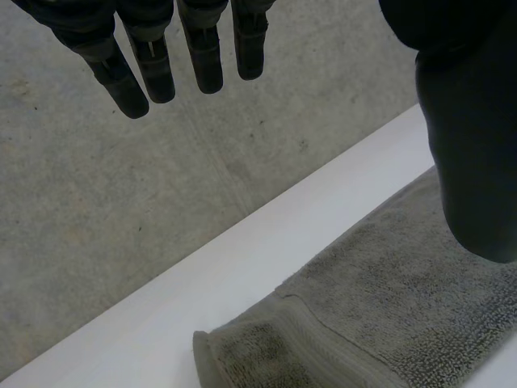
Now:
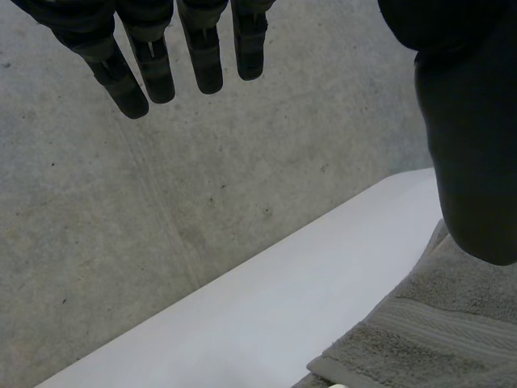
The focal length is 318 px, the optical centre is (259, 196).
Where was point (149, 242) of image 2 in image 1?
[202, 176]
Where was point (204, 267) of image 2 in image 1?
[251, 196]
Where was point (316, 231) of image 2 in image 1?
[350, 158]
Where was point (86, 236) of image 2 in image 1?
[150, 173]
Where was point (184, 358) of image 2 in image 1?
[250, 261]
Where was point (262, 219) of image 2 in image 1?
[298, 151]
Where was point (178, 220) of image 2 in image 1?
[225, 155]
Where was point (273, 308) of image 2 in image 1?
[321, 218]
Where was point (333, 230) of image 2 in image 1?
[367, 155]
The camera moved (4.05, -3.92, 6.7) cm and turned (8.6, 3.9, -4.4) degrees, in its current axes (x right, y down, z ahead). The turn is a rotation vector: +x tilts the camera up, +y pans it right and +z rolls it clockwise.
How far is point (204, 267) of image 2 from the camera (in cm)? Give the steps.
Same point in image 1: (251, 196)
Lens distortion: small
Corrected for the turn = (251, 196) rotated by (-8.6, -3.9, 4.4) degrees = (227, 243)
Parallax in y = 243 - 267 = -24 px
Pixels from centre = 243 - 196 = 47 px
Depth = (focal length * move down - pixels from centre * move ahead) / parallax = (318 * (-3.92) - 47 * 6.7) / (-24) = (-1246.56 - 314.9) / (-24) = -1561.46 / (-24) = 65.1 cm
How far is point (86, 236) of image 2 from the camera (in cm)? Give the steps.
Same point in image 1: (150, 173)
Lens distortion: small
Corrected for the turn = (150, 173) rotated by (-8.6, -3.9, 4.4) degrees = (126, 211)
Parallax in x = 126 - 86 = 40 px
Pixels from centre = 126 - 259 = -133 px
Depth = (focal length * move right - pixels from centre * move ahead) / parallax = (318 * 4.05 - (-133) * 6.7) / 40 = (1287.9 - (-891.1)) / 40 = 2179 / 40 = 54.5 cm
